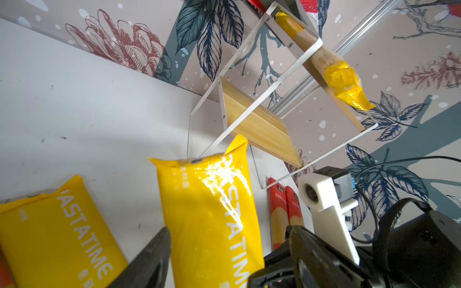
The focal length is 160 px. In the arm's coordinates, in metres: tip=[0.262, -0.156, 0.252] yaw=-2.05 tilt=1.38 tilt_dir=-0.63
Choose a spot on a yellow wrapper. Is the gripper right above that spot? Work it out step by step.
Yellow wrapper: pixel (60, 248)
Going straight down, the gripper lands: below the picture
Error right in the picture ≈ -0.086 m
Error up in the picture ≈ 0.031 m
Picture right, in the arm's axes = (cos(yaw), sin(yaw)) = (cos(-2.05), sin(-2.05)) = (-0.461, -0.887)
Picture up, in the arm's axes = (-sin(yaw), cos(yaw)) = (0.887, -0.461)
Move = error right * picture right + error up * picture up = -0.086 * (-0.461, -0.887) + 0.031 * (0.887, -0.461) = (0.067, 0.062) m
Target = tip + move = (0.262, -0.156) + (0.067, 0.062) = (0.329, -0.094) m
Length of the move = sqrt(0.067^2 + 0.062^2) = 0.091 m
Lined up (within 0.02 m)? 0.091 >= 0.02, so no
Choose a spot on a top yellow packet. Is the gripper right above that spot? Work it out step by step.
Top yellow packet: pixel (210, 217)
Going straight down, the gripper lands: below the picture
Error right in the picture ≈ 0.013 m
Error up in the picture ≈ 0.028 m
Picture right, in the arm's axes = (cos(yaw), sin(yaw)) = (cos(-2.05), sin(-2.05)) = (-0.461, -0.887)
Picture up, in the arm's axes = (-sin(yaw), cos(yaw)) = (0.887, -0.461)
Move = error right * picture right + error up * picture up = 0.013 * (-0.461, -0.887) + 0.028 * (0.887, -0.461) = (0.019, -0.024) m
Target = tip + move = (0.262, -0.156) + (0.019, -0.024) = (0.281, -0.180) m
Length of the move = sqrt(0.019^2 + (-0.024)^2) = 0.031 m
Lined up (within 0.02 m)? 0.031 >= 0.02, so no
